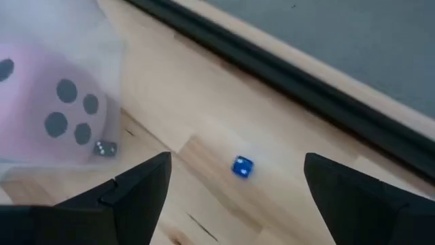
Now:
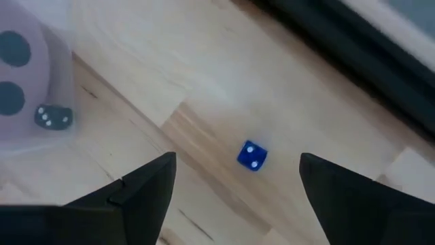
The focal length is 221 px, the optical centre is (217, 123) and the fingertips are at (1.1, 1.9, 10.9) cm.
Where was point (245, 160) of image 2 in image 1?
[237, 170]
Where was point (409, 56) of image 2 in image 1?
[339, 91]
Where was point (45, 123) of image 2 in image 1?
[100, 152]
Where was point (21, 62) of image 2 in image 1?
[93, 111]
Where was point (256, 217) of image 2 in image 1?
[250, 219]
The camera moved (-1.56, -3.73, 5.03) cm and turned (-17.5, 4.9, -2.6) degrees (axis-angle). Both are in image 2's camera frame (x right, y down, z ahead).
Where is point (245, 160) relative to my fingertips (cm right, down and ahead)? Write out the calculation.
In image 1: (237, 170)
Lens distortion: small
Corrected for the turn = (237, 170) rotated by (17.5, -4.9, 2.6) degrees = (217, 102)
Shift in y = 102 - 160 = -58 px
Pixels from centre = 102 - 123 = -21 px
Depth = (focal length * move down - pixels from centre * move ahead) / shift = (221 * (-3.73) - (-21) * 5.03) / (-58) = (-824.33 - (-105.63)) / (-58) = -718.7 / (-58) = 12.4 cm
Right of the camera = (x - centre x) * depth / focal length = (245 - 217) * 12.4 / 221 = 1.6 cm
Down from the camera = (y - centre y) * depth / focal length = (160 - 123) * 12.4 / 221 = 2.1 cm
Offset = (right, down, depth) - fingertips = (1.6, 2.1, 12.4) - (1.1, 1.9, 10.9) = (0.5, 0.2, 1.5) cm
Between the fingers? maybe
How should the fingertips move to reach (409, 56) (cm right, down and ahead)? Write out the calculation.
In image 1: (339, 91)
Lens distortion: small
Corrected for the turn = (339, 91) rotated by (17.5, -4.9, 2.6) degrees = (328, 25)
Shift in x = 328 - 409 = -81 px
Pixels from centre = 328 - 217 = 111 px
Depth = (focal length * move right - pixels from centre * move ahead) / shift = (221 * (-1.56) - 111 * 5.03) / (-81) = (-344.76 - 558.33) / (-81) = -903.09 / (-81) = 11.1 cm
Right of the camera = (x - centre x) * depth / focal length = (409 - 217) * 11.1 / 221 = 9.6 cm
Down from the camera = (y - centre y) * depth / focal length = (56 - 123) * 11.1 / 221 = -3.4 cm
Offset = (right, down, depth) - fingertips = (9.6, -3.4, 11.1) - (1.1, 1.9, 10.9) = (8.5, -5.3, 0.2) cm
Between the fingers? no
